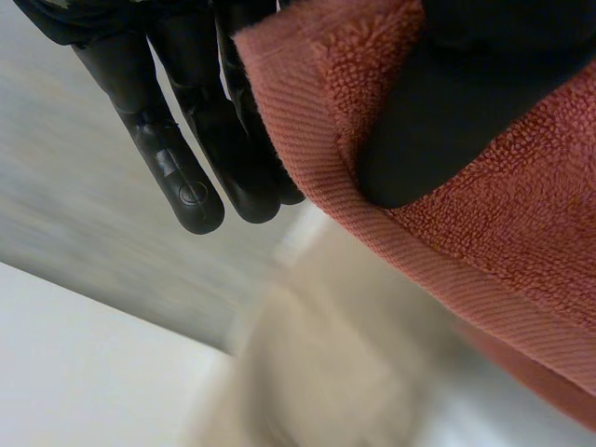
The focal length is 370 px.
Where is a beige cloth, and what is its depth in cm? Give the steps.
Pixel: (340, 360)
Opposite edges: (255, 329), (420, 412)
Size in pixels = √((420 − 255)² + (412 − 329)²) = 185 px
Actual size ≈ 12.5 cm
Depth = focal length × actual size / size in pixels = 370 × 12.5 / 185 = 25.0 cm
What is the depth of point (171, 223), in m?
0.605
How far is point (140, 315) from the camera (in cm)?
63.2
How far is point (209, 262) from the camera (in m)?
0.639
